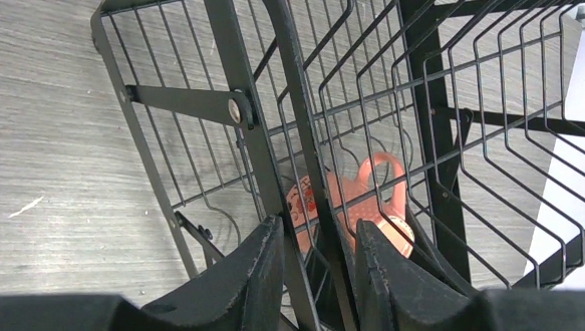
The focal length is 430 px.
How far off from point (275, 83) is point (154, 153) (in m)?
0.12

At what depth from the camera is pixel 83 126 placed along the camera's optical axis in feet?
1.11

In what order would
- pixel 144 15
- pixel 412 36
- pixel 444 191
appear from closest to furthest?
pixel 144 15 < pixel 412 36 < pixel 444 191

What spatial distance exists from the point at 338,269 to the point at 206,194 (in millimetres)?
238

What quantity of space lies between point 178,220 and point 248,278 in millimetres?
243

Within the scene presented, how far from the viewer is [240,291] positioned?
84 mm

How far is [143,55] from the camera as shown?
339 millimetres

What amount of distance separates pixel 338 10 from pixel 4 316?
40.9 centimetres

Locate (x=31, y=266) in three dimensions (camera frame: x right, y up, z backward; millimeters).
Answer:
(-195, -76, -336)

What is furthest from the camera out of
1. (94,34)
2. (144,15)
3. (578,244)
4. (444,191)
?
(444,191)

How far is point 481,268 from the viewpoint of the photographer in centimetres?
60.5

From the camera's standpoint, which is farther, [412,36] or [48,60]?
[412,36]

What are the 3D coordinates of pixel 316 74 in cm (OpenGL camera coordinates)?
(2.3, 8.4, -40.4)

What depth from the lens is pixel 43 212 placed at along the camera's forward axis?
1.097 feet

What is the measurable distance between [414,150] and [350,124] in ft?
0.33

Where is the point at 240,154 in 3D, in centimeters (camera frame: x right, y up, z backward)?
(-4.3, 0.9, -37.2)

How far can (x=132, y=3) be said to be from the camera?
31.5 centimetres

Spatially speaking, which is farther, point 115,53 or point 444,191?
point 444,191

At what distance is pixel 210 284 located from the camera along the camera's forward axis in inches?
3.46

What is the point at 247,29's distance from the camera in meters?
0.37

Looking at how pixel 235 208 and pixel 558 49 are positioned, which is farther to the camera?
pixel 558 49

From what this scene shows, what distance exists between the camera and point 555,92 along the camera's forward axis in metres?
0.63

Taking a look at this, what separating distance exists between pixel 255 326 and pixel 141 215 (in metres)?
0.30
